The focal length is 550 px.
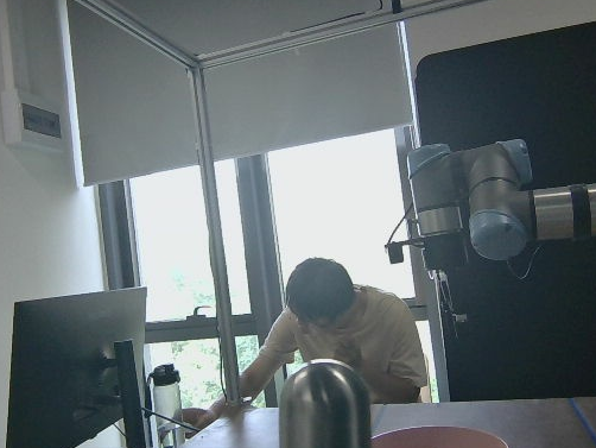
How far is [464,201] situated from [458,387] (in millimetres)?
1368

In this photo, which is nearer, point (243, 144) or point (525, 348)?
point (525, 348)

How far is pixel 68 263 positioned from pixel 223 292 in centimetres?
152.1

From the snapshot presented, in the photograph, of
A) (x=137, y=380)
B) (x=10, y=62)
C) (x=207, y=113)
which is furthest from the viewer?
(x=10, y=62)

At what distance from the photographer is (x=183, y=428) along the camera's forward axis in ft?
4.43

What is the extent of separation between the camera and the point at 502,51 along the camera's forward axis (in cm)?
220.4

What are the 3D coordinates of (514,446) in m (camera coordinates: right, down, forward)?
(0.374, 0.383, 0.948)

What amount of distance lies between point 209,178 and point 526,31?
1589 mm

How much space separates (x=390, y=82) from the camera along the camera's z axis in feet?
8.18

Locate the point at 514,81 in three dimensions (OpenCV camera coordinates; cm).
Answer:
(84.3, -55.5, 218.1)

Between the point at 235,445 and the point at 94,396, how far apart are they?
33.6 centimetres

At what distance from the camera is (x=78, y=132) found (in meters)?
2.90

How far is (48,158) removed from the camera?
8.762ft

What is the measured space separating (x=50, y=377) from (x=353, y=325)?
0.96 meters

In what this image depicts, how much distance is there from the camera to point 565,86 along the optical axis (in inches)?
83.73

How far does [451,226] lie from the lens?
91.0cm

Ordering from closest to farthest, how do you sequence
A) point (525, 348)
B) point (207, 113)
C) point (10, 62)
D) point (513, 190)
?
point (513, 190) → point (207, 113) → point (525, 348) → point (10, 62)

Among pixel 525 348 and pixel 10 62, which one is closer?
pixel 525 348

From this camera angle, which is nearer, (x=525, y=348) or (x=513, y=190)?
(x=513, y=190)

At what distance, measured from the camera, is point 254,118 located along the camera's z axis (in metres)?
2.66

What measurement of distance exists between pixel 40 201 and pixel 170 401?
61.92 inches

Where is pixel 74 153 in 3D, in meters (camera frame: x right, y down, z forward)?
(-1.168, -0.365, 2.875)

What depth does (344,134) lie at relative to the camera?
2.54 metres
